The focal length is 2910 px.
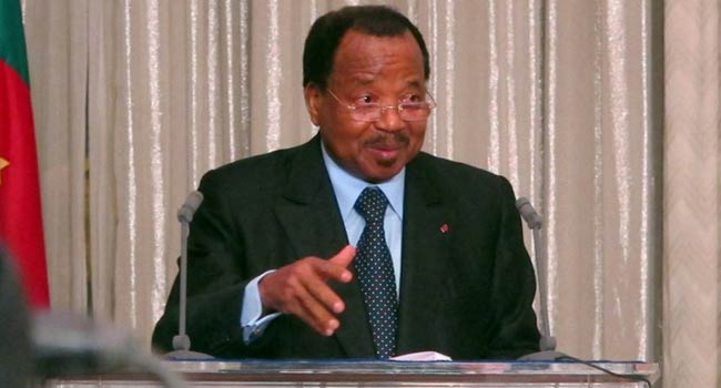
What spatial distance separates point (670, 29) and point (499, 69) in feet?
1.92

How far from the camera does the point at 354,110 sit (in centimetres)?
675

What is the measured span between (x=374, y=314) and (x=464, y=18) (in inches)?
124

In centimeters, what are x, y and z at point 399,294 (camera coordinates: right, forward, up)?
(9, 650, -22)

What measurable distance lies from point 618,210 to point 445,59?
74cm

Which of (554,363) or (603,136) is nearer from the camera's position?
(554,363)

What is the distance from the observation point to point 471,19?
373 inches

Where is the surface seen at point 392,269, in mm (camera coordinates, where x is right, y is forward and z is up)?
(71, 6574, -172)

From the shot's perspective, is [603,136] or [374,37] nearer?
[374,37]

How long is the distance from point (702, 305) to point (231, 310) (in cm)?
343

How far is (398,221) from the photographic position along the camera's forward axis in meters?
6.79

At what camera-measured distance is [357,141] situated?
266 inches

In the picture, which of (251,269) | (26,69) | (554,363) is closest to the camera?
(554,363)

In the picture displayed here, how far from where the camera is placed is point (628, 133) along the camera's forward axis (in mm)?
9391

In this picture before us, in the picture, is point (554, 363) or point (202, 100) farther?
point (202, 100)

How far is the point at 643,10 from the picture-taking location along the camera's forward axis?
944cm

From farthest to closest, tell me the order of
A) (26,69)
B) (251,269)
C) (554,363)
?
1. (26,69)
2. (251,269)
3. (554,363)

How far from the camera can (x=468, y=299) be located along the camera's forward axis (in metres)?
6.71

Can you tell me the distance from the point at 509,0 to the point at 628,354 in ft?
3.97

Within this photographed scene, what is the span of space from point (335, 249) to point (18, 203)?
7.14 feet

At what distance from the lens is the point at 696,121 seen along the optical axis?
912 cm

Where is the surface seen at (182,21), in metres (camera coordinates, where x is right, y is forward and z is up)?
(-0.57, 9.34, 0.55)

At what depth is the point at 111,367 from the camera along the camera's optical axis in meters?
2.11
